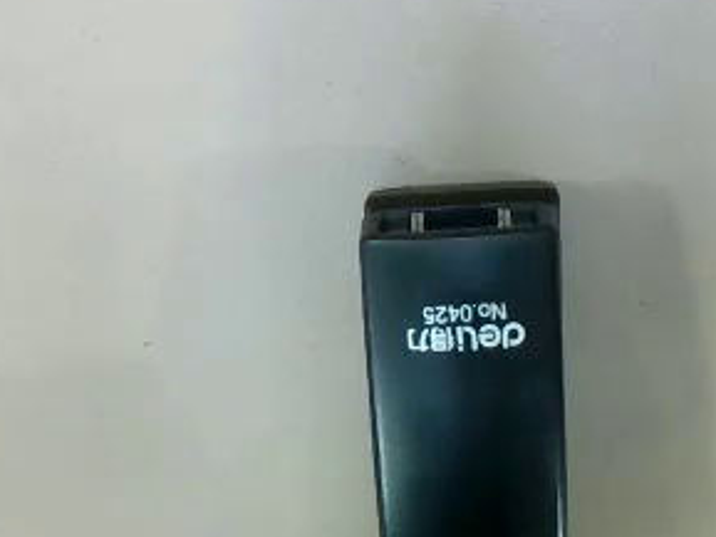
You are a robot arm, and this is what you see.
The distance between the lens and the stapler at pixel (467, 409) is 11.4 centimeters.
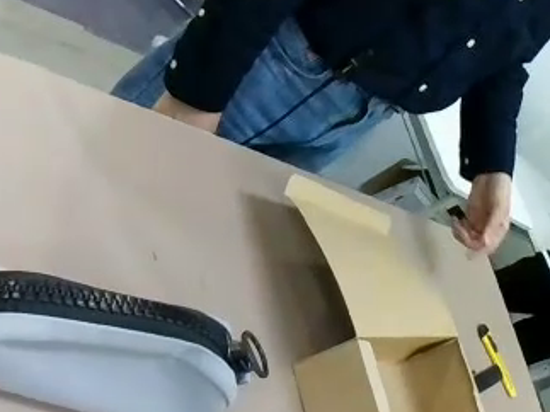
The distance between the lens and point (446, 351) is 75.7 centimeters.
